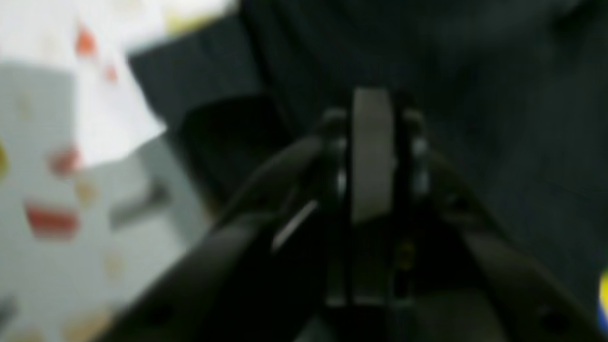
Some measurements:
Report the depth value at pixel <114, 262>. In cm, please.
Approximately 15.6 cm
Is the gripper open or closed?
The gripper looks closed.
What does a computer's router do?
A router passes data between networks, such as a home network and the internet.
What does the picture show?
A blurry close-up shows a dark gripper over dark fabric lying on a pale surface with colourful specks.
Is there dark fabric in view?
Yes, there is dark fabric in view.
